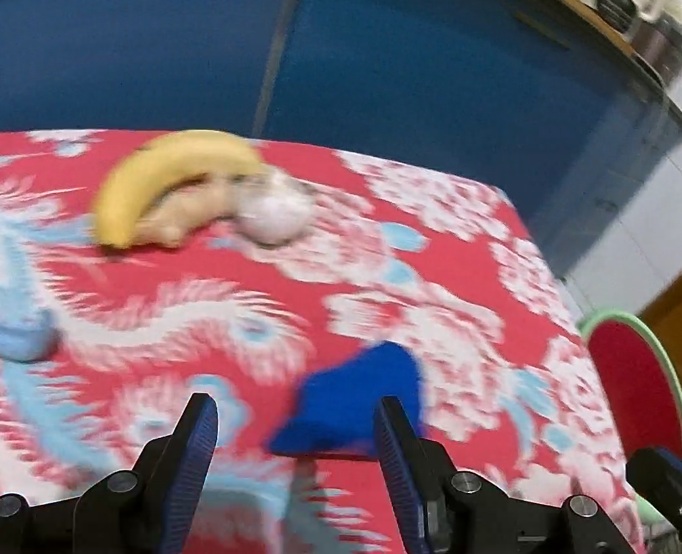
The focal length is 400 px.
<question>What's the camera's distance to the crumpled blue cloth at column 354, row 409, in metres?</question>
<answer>The crumpled blue cloth at column 354, row 409 sits about 0.181 metres away.</answer>
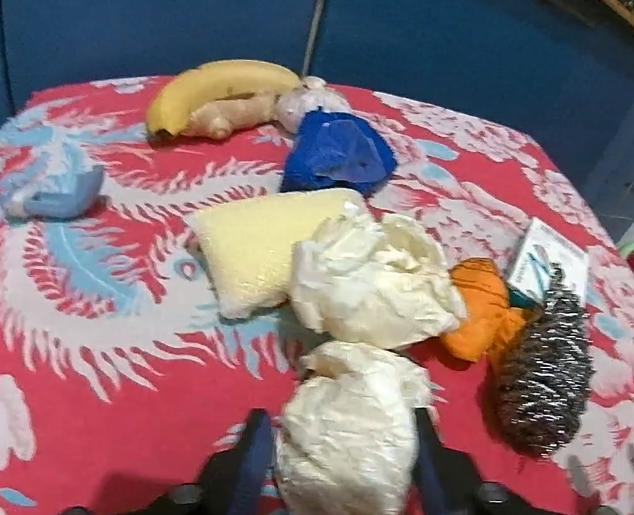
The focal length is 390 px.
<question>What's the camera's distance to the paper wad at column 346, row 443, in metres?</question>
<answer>The paper wad at column 346, row 443 sits about 0.098 metres away.</answer>
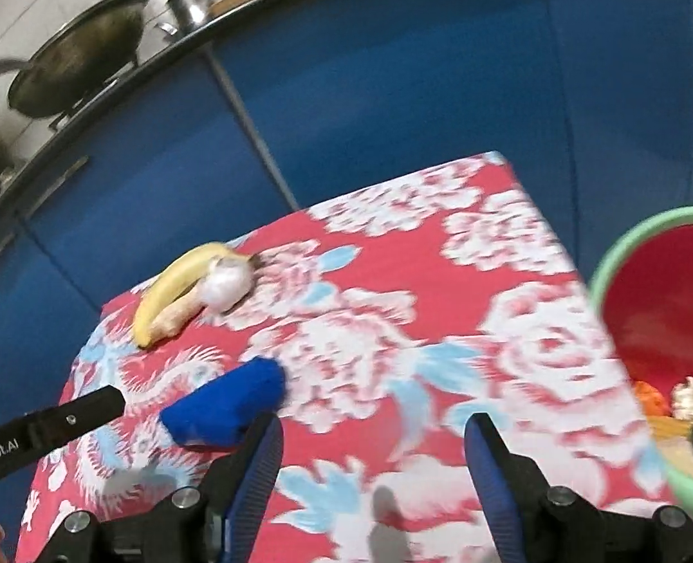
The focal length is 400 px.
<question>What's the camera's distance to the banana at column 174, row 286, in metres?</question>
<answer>The banana at column 174, row 286 sits about 0.396 metres away.</answer>
